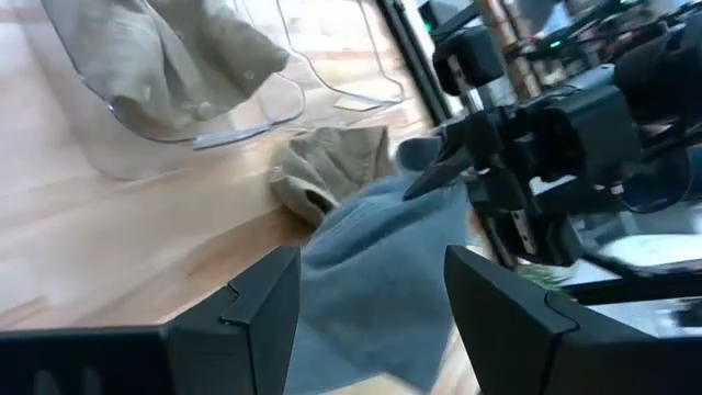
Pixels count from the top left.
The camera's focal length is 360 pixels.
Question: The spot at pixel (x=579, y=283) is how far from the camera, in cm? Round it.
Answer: It's 69 cm away.

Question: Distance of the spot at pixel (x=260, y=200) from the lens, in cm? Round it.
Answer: Roughly 40 cm from the viewpoint.

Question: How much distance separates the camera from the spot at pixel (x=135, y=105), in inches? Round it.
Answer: It's about 10 in away.

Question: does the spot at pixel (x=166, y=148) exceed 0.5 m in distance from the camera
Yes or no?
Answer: no

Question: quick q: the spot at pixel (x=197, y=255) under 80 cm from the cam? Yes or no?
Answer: yes

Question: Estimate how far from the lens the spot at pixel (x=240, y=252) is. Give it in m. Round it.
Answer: About 0.37 m from the camera.

